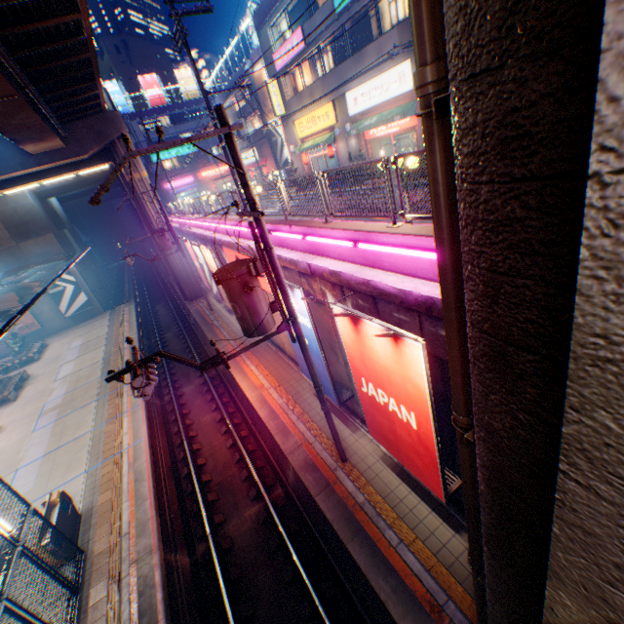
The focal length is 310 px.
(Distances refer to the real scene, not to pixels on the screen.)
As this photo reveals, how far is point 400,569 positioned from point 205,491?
7.85 meters

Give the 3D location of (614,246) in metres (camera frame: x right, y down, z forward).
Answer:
(0.71, -0.15, 0.73)

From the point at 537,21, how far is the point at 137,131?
6262 centimetres

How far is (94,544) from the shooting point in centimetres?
996

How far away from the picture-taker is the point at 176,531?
34.8 feet

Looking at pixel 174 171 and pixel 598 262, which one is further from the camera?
pixel 174 171

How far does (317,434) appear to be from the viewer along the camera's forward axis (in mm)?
11297

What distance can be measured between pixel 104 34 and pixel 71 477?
111 metres

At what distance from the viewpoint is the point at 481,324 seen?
171cm

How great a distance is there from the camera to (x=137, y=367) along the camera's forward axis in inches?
230

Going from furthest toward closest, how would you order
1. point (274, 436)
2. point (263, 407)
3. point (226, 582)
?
point (263, 407) → point (274, 436) → point (226, 582)

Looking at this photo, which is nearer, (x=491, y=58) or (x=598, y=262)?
(x=598, y=262)

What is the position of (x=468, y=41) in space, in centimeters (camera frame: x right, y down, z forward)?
(58, -100, 116)

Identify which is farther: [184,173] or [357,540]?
[184,173]

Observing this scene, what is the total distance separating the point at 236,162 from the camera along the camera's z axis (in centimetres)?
607

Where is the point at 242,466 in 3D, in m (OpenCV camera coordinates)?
(-2.80, 6.21, 12.55)

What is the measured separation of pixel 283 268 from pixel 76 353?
24.1m

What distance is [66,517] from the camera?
33.7 feet

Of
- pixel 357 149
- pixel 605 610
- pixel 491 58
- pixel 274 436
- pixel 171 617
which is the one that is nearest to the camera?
pixel 491 58

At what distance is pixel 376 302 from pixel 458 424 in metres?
4.11

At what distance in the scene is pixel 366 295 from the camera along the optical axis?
697 centimetres

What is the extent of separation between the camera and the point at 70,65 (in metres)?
15.3

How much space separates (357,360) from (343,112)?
64.1 ft
